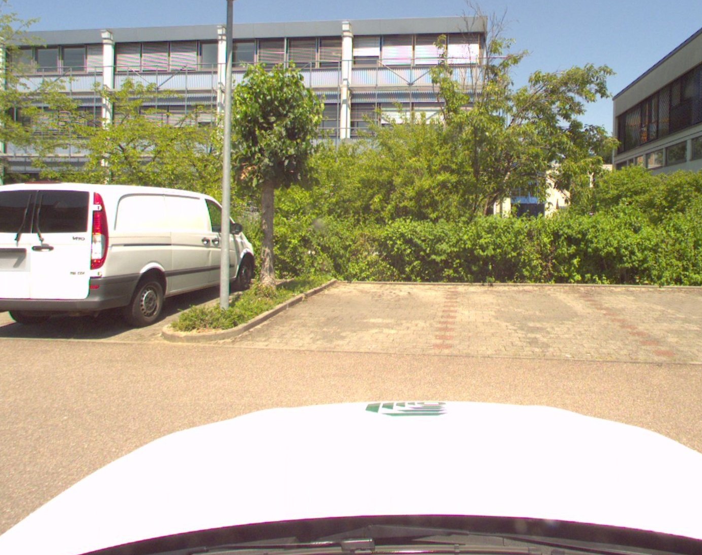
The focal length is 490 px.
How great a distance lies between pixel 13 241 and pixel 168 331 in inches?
83.4

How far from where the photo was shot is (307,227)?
11.5 m

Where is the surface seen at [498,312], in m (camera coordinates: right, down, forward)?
(2.24, 0.52, 7.31)

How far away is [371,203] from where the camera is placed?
37.9 ft

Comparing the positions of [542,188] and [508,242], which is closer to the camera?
[508,242]

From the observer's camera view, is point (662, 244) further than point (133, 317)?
Yes

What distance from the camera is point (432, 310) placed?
7559 millimetres

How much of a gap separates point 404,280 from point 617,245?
176 inches

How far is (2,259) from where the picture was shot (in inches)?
258

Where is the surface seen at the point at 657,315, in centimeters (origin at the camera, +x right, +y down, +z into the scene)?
(444, 55, 683)

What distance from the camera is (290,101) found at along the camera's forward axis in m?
7.95

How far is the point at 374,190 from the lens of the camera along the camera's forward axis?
11.6 meters

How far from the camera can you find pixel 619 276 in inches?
396

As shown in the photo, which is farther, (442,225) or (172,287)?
(442,225)

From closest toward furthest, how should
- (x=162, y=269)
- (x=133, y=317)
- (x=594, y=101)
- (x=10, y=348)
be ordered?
(x=10, y=348)
(x=133, y=317)
(x=162, y=269)
(x=594, y=101)

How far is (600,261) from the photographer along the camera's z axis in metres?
10.1

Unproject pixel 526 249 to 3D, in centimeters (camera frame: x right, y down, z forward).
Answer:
(371, -57, 1001)

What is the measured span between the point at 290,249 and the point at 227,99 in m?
4.96

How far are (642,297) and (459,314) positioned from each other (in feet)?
12.0

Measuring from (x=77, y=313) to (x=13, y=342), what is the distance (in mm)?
710

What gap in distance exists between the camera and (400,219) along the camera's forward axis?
11.2 meters

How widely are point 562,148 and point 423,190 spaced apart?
4546 millimetres

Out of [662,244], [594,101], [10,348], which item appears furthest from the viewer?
[594,101]
